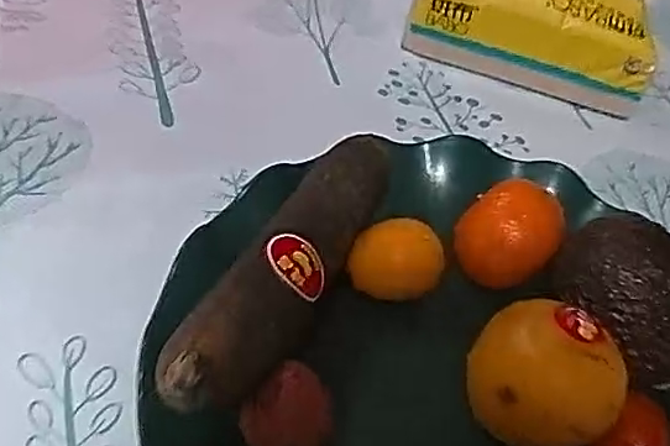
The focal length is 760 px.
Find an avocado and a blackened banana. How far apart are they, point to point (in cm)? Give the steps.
Avocado: at (632, 290), depth: about 24.6 cm
Blackened banana: at (275, 271), depth: about 25.6 cm
Gap across the image: about 12.7 cm
Depth gap = 25.6 - 24.6 = 1.0 cm
Total distance = sqrt(gap across the image^2 + depth gap^2) = sqrt(12.7^2 + 1.0^2) = 12.7 cm
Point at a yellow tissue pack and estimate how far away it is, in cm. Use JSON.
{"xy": [532, 10], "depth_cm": 34.7}
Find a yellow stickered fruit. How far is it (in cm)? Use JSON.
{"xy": [545, 374], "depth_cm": 22.5}
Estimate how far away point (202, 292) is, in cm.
27.1
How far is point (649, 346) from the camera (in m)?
0.25
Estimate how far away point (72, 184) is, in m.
0.33
